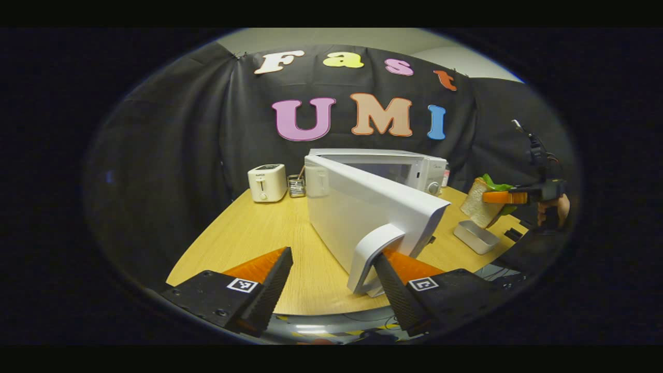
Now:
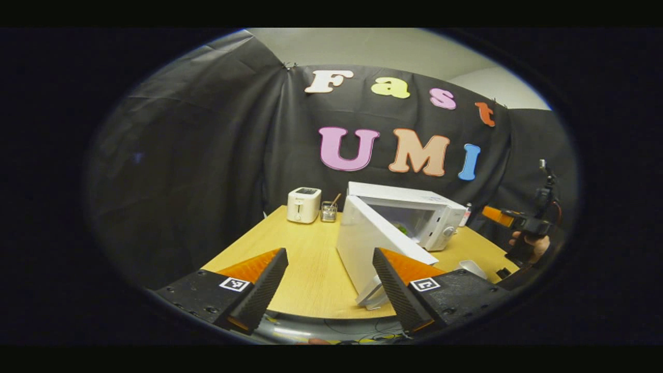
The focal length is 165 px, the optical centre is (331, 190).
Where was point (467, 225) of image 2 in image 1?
[449, 185]
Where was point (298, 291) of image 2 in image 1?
hidden
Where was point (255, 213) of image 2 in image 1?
[222, 202]
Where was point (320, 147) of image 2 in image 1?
[275, 122]
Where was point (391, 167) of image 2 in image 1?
[354, 130]
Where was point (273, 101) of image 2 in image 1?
[222, 87]
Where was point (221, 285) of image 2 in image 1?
on the gripper
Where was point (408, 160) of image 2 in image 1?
[371, 122]
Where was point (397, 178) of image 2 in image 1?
[363, 141]
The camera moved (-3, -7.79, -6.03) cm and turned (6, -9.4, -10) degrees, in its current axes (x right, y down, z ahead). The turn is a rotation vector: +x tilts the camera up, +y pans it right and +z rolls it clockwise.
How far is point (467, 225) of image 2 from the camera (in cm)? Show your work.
Same point in image 1: (449, 185)
Lens distortion: too large to triangulate
Estimated depth ≈ 86.7 cm
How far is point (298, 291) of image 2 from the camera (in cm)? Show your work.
Same point in image 1: hidden, so can't triangulate
Estimated depth ≈ 33.2 cm
